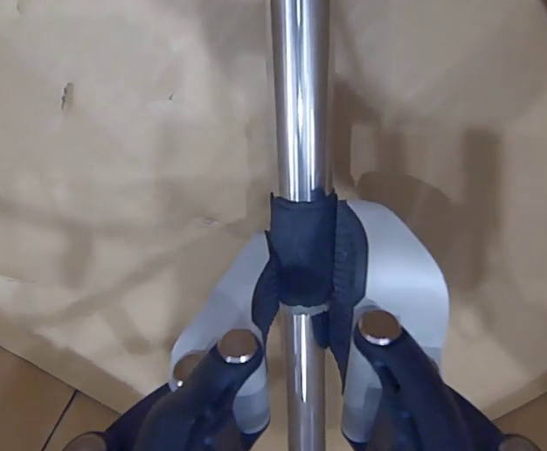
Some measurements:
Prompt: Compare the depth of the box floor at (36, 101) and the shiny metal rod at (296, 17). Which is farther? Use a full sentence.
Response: In this photo, of the box floor at (36, 101) and the shiny metal rod at (296, 17), the more distant one is the box floor.

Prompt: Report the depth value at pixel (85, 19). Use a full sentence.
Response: Measured from the camera, pixel (85, 19) is 11.1 cm away.

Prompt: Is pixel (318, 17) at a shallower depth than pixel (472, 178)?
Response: yes

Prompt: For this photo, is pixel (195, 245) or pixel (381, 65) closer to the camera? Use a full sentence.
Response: Pixel (195, 245) and pixel (381, 65) differ in depth, and the closer of them is pixel (381, 65).

